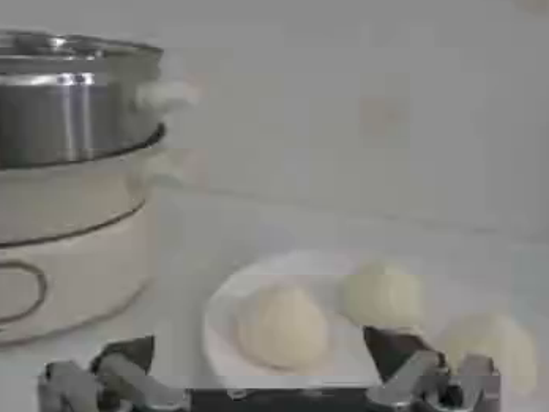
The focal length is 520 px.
Which of the spot at (x=270, y=147) and the spot at (x=220, y=319) is at the front, depth-wise?
the spot at (x=220, y=319)
Seen from the camera, which is farther off, the spot at (x=256, y=204) or the spot at (x=81, y=354)?
the spot at (x=256, y=204)
Which is closer: the spot at (x=336, y=382), the spot at (x=273, y=54)?
the spot at (x=336, y=382)
